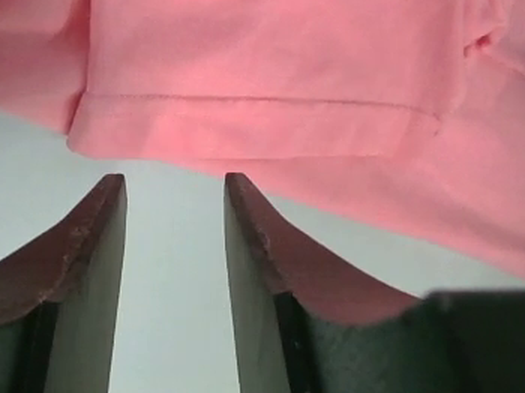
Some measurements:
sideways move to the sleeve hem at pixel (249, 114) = 2.9cm right
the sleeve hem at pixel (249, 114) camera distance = 22.1cm
